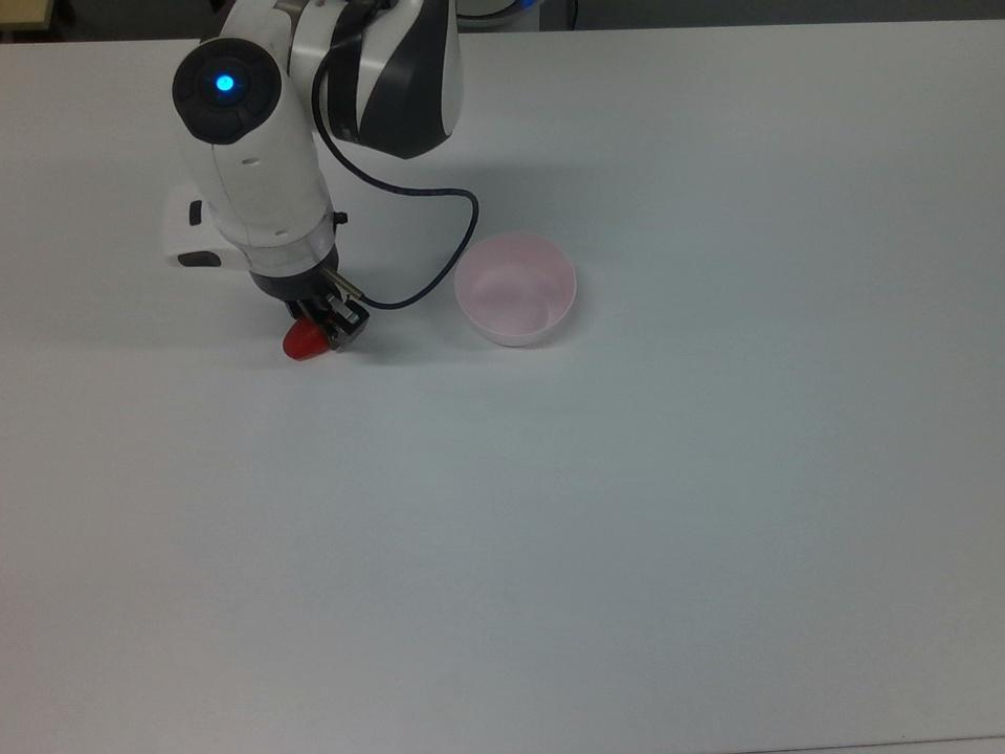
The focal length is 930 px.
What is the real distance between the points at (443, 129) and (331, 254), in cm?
16.2
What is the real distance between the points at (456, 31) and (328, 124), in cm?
11.4
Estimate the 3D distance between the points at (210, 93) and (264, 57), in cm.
4.1
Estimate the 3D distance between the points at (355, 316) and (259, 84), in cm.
26.4
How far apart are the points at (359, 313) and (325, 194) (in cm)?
14.1
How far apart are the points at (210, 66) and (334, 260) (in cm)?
22.0
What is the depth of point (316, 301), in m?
0.804
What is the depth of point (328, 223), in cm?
72.0
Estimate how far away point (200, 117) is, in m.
0.583
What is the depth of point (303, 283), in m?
0.764
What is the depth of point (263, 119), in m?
0.587
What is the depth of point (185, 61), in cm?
59.4
